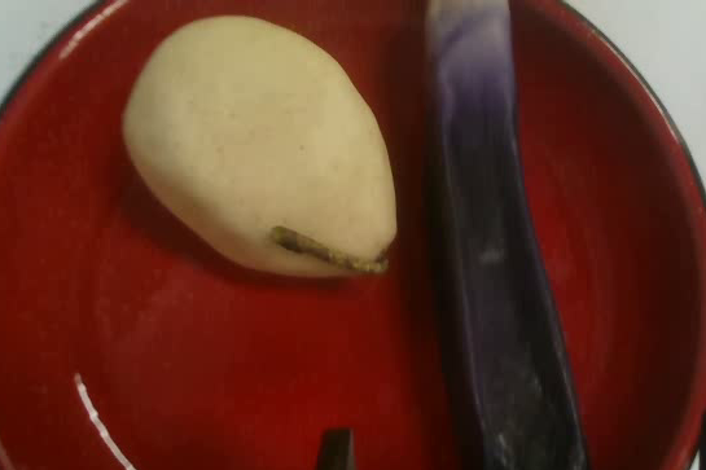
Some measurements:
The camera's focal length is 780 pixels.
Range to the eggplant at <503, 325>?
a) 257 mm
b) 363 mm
a) 257 mm
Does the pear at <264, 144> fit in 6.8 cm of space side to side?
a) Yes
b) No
b) No
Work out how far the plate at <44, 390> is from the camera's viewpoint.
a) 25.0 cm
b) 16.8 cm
a) 25.0 cm
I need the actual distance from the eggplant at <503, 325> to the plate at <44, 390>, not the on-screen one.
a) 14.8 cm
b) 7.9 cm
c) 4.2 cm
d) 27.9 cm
a) 14.8 cm
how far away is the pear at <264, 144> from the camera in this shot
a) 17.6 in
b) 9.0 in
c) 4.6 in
b) 9.0 in
